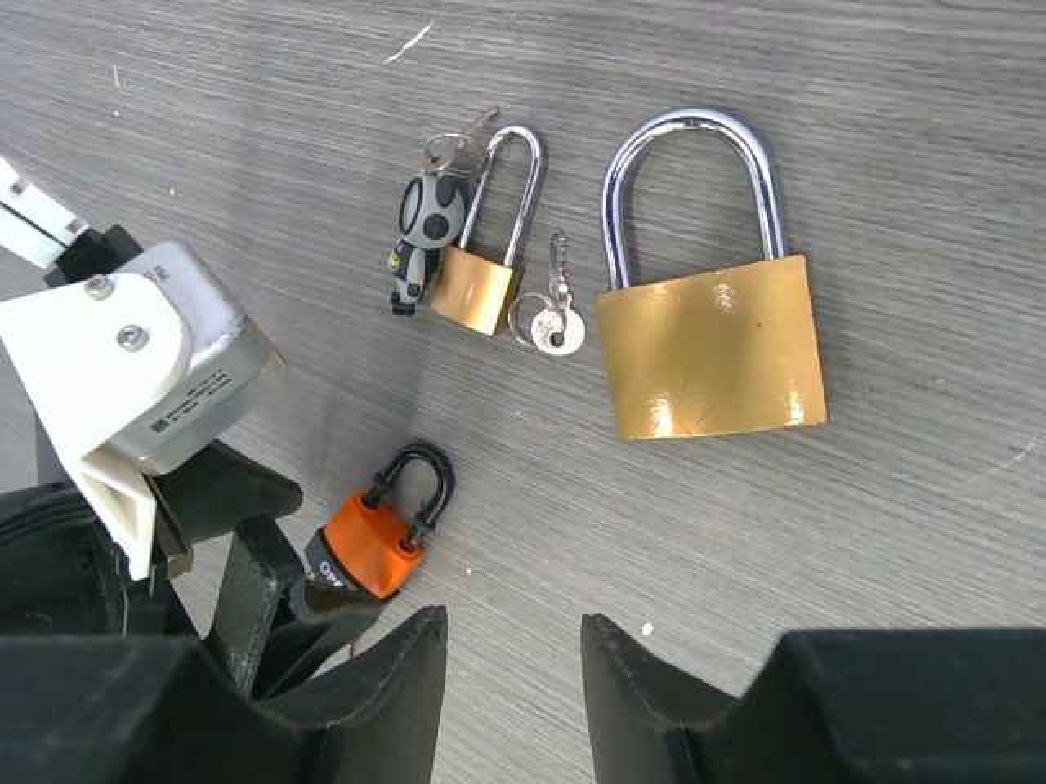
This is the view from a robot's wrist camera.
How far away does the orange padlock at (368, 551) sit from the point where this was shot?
29.6 cm.
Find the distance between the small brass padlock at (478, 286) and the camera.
24.0 cm.
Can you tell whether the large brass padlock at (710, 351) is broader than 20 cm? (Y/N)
N.
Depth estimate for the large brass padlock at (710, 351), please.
19.9 cm.
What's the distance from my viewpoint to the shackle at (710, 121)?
18.4 cm.
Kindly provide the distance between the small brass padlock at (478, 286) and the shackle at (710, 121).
9.9 cm.
